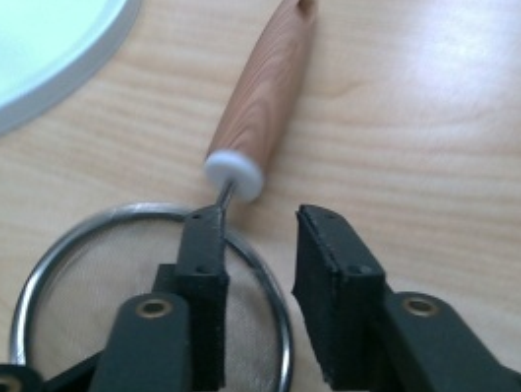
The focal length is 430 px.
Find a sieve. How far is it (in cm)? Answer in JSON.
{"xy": [97, 268], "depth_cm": 14.7}
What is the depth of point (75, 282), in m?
0.145
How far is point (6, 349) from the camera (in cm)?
13.6
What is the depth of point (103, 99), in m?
0.192
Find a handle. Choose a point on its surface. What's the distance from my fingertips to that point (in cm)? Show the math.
Where the fingertips would meet: at (270, 253), depth ≈ 11.2 cm
Handle: at (260, 107), depth ≈ 14.7 cm
Forward = object depth - fingertip depth = 14.7 - 11.2 = 3.5 cm
Right of the fingertips ≈ -0.1 cm
Down from the fingertips ≈ -4.8 cm
Straight-line distance = sqrt(forward^2 + right^2 + down^2) = sqrt(3.5^2 + (-0.1)^2 + (-4.8)^2) = 5.9 cm
